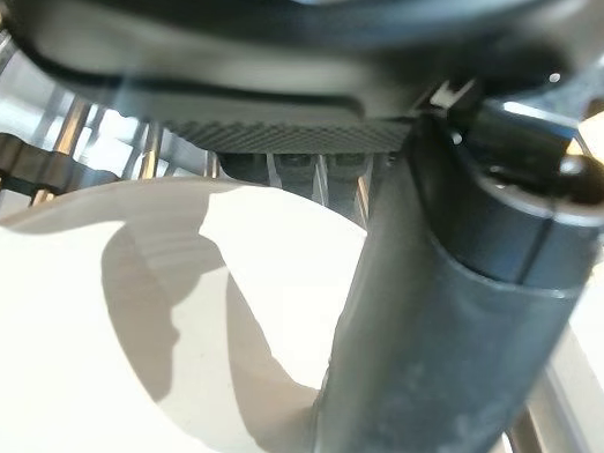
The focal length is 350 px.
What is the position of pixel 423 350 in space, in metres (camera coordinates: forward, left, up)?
(0.056, -0.020, -0.021)

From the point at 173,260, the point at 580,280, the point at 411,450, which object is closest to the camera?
the point at 580,280

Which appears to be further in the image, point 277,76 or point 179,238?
point 179,238

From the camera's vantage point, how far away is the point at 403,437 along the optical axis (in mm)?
65

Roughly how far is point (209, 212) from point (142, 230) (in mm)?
22

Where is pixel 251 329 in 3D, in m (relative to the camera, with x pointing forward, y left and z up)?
(0.125, 0.018, -0.037)

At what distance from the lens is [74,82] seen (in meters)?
0.06

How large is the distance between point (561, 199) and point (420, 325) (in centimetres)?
2.7

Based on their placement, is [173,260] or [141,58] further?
[173,260]

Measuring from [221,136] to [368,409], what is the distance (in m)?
0.07

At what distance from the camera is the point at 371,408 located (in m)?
0.07

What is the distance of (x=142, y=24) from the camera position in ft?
0.16

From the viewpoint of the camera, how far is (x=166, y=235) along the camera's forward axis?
0.13m

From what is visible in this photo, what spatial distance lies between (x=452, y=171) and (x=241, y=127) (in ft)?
0.15

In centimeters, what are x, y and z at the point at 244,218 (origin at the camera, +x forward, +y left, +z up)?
(13.5, 2.1, 0.2)

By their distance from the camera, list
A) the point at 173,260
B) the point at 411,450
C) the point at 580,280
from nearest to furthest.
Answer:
1. the point at 580,280
2. the point at 411,450
3. the point at 173,260

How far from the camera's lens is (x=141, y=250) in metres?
0.12

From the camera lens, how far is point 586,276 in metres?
0.04

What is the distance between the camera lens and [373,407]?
0.07 meters

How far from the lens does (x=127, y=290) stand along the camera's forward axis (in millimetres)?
120

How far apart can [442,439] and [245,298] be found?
82 mm

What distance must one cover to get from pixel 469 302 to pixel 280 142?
56mm

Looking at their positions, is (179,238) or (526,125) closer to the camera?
(526,125)
